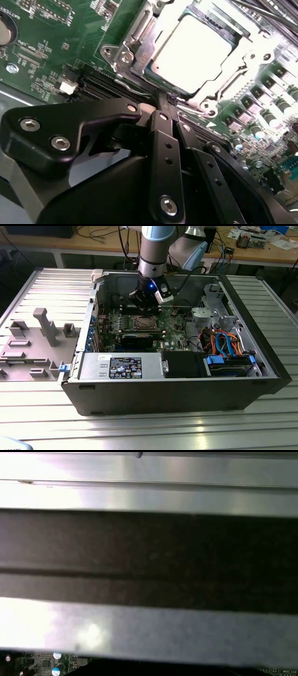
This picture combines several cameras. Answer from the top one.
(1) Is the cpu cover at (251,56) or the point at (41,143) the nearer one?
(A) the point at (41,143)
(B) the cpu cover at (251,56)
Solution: (A) the point at (41,143)
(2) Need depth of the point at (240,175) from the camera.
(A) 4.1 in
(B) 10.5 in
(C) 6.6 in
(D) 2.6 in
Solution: (A) 4.1 in
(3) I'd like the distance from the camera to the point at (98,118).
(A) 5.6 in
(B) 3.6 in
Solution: (B) 3.6 in
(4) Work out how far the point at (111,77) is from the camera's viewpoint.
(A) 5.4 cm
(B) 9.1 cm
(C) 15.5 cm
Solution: (C) 15.5 cm
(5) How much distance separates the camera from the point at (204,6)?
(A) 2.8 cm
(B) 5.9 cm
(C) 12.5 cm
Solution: (C) 12.5 cm
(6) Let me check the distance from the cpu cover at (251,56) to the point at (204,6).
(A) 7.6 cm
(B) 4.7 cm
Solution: (B) 4.7 cm
